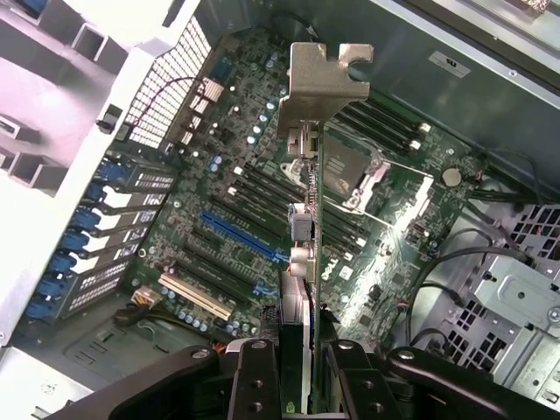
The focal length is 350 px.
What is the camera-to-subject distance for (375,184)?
36.4 centimetres

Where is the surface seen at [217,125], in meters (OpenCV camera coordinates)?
(-0.065, -0.093, 0.361)

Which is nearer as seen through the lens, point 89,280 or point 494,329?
point 89,280

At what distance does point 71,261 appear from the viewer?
0.266 m

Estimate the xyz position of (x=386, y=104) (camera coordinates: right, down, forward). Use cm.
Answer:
(11.4, -11.6, 36.4)

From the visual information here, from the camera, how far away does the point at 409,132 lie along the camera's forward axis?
36.1 centimetres

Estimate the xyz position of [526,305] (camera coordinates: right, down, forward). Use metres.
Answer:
(0.211, 0.078, 0.291)

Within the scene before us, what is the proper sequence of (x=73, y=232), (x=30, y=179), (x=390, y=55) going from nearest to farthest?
(x=73, y=232) < (x=390, y=55) < (x=30, y=179)

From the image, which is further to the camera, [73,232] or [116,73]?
[116,73]

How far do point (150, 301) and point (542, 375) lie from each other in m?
0.370

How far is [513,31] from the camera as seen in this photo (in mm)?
386

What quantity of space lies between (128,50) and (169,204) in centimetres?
18.2

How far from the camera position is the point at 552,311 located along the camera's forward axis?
0.290 m

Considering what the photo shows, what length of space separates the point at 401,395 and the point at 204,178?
1.035 feet

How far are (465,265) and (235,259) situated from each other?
0.258 metres

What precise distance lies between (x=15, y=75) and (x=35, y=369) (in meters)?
0.334

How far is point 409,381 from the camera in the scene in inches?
3.80

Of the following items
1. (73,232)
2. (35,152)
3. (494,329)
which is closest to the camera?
(73,232)

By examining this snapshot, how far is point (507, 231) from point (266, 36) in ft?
1.119

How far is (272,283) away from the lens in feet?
1.244

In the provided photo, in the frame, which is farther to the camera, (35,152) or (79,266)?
(35,152)

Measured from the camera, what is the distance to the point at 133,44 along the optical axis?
38.8 centimetres

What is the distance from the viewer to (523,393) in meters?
0.294
